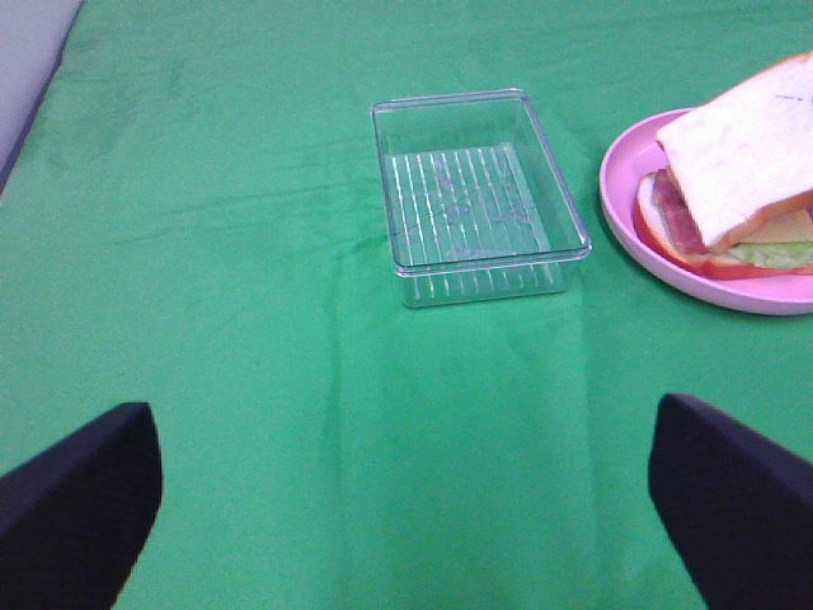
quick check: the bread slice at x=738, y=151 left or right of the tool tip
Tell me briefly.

Confirmed: right.

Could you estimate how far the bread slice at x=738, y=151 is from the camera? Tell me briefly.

That's 43.4 cm.

